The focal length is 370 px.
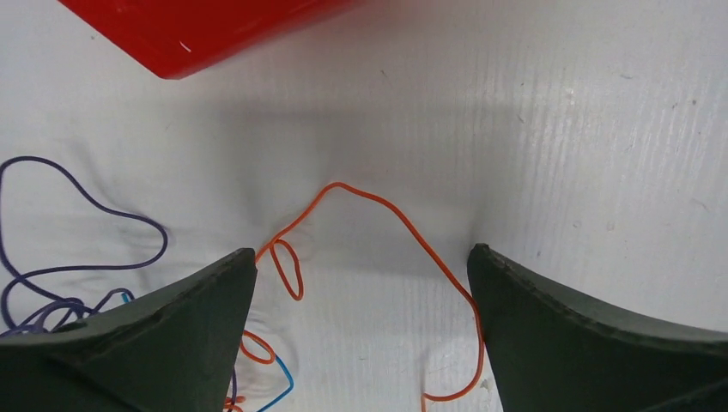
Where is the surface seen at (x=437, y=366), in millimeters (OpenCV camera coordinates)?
(35, 74, 169)

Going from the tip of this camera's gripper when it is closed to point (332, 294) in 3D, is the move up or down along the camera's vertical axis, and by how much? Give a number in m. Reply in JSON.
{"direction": "down", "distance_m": 0.022}

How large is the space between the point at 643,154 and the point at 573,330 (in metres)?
0.091

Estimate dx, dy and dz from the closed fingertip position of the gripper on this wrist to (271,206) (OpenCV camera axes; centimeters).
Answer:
(-3.7, -1.7, 0.6)

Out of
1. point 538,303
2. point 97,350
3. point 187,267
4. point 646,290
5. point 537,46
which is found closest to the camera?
point 97,350

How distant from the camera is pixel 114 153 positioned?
0.158 meters

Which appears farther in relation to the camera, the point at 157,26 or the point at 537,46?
the point at 537,46

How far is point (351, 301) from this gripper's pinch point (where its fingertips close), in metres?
0.029

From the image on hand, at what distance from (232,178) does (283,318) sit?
6.9cm

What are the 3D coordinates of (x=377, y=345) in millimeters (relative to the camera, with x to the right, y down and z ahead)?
(7, 65, 170)

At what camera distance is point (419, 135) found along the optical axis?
13.8 cm

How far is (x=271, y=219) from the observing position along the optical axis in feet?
0.517

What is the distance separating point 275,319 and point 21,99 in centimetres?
14.4

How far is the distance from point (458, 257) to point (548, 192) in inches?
1.66

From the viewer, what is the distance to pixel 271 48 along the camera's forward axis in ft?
0.446

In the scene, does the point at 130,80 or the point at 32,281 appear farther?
the point at 32,281

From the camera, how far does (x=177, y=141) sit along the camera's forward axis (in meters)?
0.152

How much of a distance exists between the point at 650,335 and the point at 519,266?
5.7 centimetres

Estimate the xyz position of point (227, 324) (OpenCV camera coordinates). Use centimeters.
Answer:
(-4.2, 3.8, 11.6)

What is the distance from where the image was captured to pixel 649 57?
120 millimetres

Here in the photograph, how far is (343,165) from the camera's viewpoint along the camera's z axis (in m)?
0.146

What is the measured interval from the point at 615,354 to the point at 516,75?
97 millimetres

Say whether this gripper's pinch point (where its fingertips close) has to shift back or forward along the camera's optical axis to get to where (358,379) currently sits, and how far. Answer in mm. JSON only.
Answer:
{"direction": "forward", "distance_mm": 28}

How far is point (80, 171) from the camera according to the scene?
0.163 meters

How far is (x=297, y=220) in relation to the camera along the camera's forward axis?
0.512 feet

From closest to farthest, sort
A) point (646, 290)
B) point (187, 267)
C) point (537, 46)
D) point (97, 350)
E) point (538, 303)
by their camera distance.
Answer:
point (97, 350), point (538, 303), point (537, 46), point (646, 290), point (187, 267)

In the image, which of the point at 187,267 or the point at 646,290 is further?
the point at 187,267
